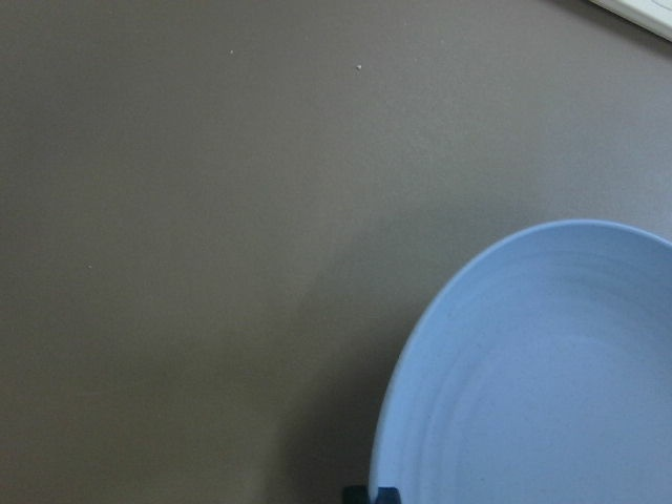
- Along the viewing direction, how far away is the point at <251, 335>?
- Approximately 0.202 m.
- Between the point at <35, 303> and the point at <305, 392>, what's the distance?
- Approximately 0.108 m.
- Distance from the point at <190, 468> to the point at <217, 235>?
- Approximately 0.092 m.
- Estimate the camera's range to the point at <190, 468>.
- Approximately 0.182 m.
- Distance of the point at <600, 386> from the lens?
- Approximately 0.223 m.
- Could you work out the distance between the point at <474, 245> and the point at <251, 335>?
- Approximately 0.121 m.
